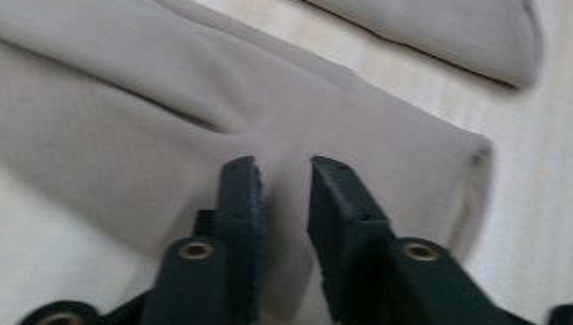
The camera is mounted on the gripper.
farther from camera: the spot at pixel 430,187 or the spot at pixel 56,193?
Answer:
spot at pixel 430,187
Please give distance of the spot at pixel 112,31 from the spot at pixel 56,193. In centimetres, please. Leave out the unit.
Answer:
6.2
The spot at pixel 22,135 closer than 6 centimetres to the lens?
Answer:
No
